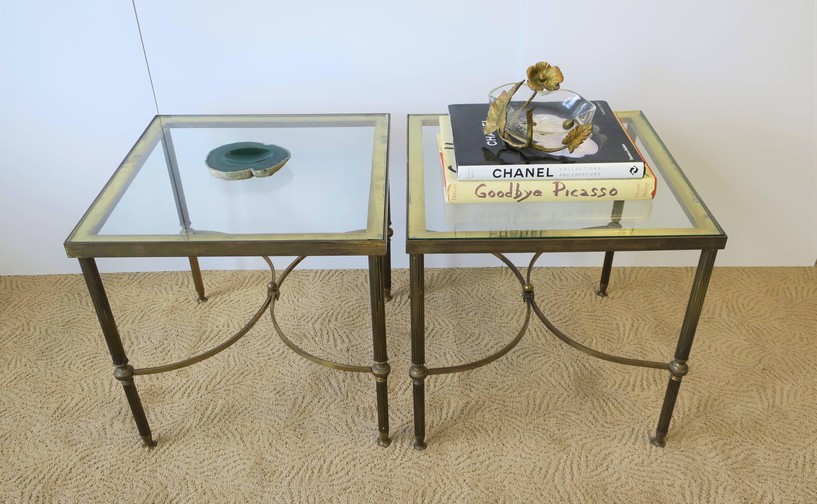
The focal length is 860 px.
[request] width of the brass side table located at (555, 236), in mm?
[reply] Around 438 mm
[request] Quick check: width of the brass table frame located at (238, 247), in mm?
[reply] Around 459 mm
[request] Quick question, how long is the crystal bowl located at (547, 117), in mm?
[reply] Around 180 mm
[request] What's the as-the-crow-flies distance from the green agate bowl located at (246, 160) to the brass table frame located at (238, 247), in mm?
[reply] Around 232 mm
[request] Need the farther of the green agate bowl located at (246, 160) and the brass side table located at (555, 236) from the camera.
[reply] The green agate bowl
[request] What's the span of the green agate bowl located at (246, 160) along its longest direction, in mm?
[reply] Around 133 mm
